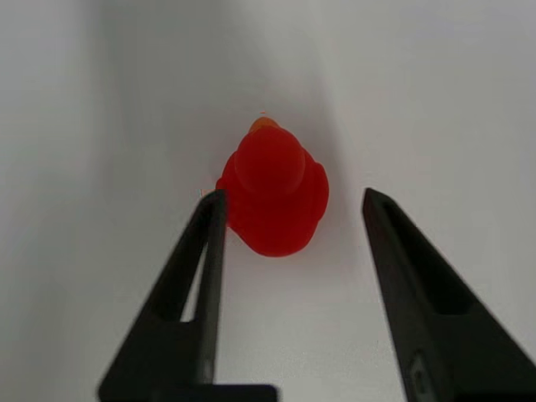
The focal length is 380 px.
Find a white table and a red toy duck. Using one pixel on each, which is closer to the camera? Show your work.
White table: at (5, 236), depth ≈ 17.5 cm
Red toy duck: at (273, 195), depth ≈ 13.9 cm
Comparison: 13.9 < 17.5
Closer: red toy duck
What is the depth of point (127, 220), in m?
0.18
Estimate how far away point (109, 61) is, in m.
0.19
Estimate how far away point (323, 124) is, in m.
0.18
